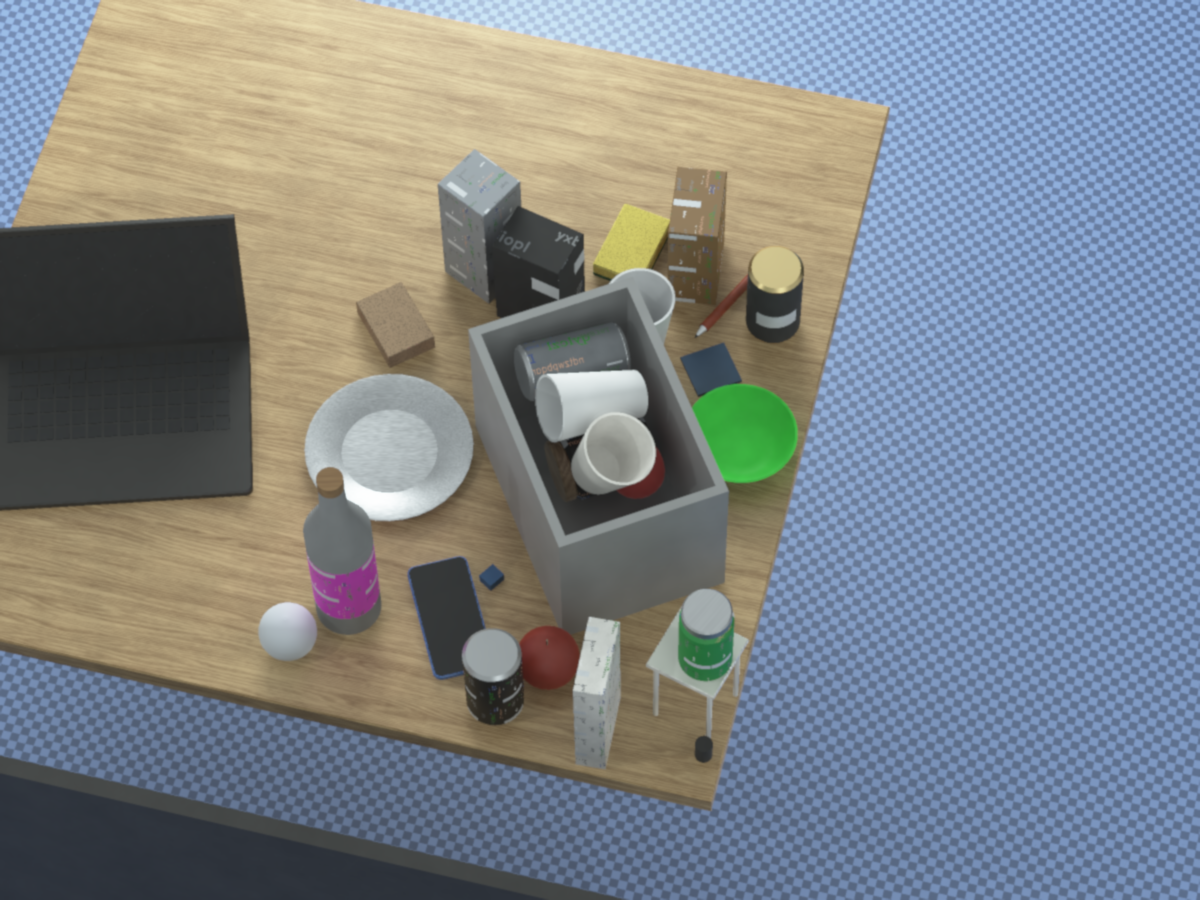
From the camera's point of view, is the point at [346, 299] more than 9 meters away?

no

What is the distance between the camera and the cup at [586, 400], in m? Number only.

4.07

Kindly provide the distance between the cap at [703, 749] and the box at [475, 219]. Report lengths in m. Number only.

0.68

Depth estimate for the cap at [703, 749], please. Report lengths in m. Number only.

4.07

